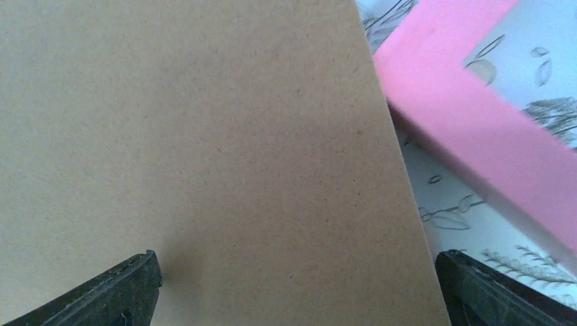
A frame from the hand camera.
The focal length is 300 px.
Q1. Is it a move to the right to line the TCP up with the cardboard seen at 201,147? True or false?
A1. false

Q2. Measure how far the cardboard seen at 201,147 sits above or below the gripper's centerline in the wrist view. Give it in cm.
A2. 3.4 centimetres up

